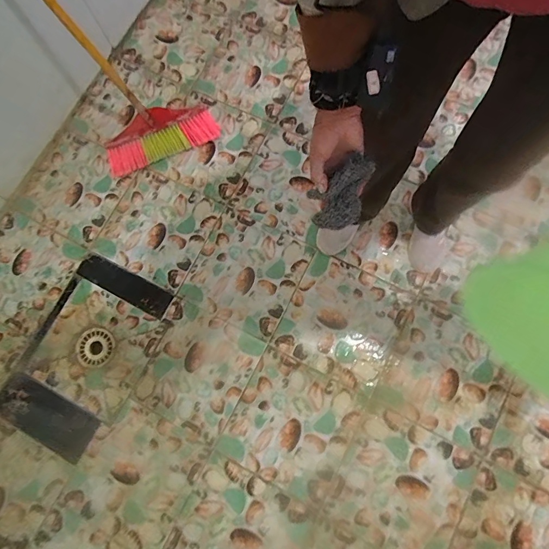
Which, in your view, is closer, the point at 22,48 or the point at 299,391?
the point at 299,391

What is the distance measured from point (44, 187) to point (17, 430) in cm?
68.8

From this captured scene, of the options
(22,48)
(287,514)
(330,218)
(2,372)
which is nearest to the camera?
(330,218)

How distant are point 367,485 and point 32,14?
1.633 m

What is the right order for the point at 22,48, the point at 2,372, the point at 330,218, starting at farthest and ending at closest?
the point at 22,48, the point at 2,372, the point at 330,218

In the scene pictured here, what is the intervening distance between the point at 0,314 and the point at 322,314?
0.896 metres

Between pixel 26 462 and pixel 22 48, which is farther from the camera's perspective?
pixel 22 48

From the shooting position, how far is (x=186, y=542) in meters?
0.903

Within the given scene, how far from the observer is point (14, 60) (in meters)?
1.093

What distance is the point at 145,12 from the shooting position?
4.123 feet

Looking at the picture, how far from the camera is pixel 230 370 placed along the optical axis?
99.6 cm

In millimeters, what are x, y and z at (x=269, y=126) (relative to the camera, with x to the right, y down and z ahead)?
(-14, -459, 1152)

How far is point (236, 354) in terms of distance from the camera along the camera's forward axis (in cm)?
100.5

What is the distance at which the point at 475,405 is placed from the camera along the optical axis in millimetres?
938

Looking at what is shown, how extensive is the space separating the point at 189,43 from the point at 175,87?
17.5 centimetres

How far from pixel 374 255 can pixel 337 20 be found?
700 mm

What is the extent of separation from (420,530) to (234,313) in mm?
694

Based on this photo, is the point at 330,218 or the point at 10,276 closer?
the point at 330,218

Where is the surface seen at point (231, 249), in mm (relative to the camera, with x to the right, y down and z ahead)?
(-124, -71, 1066)

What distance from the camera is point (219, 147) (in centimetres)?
114.0

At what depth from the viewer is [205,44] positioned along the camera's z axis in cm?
123.1

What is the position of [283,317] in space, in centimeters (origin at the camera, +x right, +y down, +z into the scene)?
(2.5, 11.8, 101.5)

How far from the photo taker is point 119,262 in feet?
3.506
